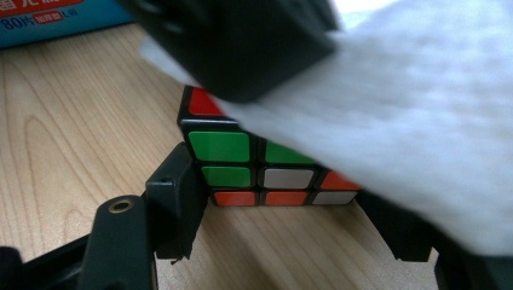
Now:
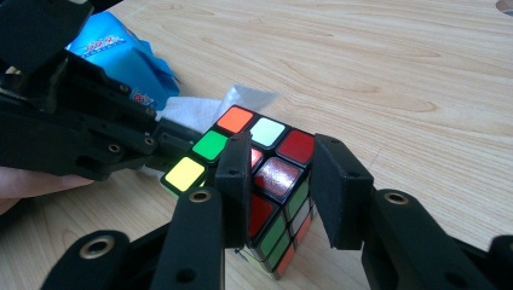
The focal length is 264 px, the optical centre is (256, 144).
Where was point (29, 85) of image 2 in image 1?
out of view
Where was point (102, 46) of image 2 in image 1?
out of view
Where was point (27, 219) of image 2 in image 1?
out of view
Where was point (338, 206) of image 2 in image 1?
on the gripper
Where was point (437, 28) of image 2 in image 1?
out of view
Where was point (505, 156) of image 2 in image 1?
out of view
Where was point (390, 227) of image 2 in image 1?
on the gripper
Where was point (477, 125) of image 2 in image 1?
out of view
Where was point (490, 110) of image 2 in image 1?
out of view
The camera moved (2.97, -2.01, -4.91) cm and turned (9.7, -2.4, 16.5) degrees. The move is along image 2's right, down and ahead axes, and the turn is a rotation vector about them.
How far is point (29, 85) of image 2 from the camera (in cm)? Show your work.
Same point in image 1: out of view, so can't triangulate
Estimated depth ≈ 10.8 cm
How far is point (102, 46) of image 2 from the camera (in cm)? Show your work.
Same point in image 1: out of view, so can't triangulate
Estimated depth ≈ 19.6 cm
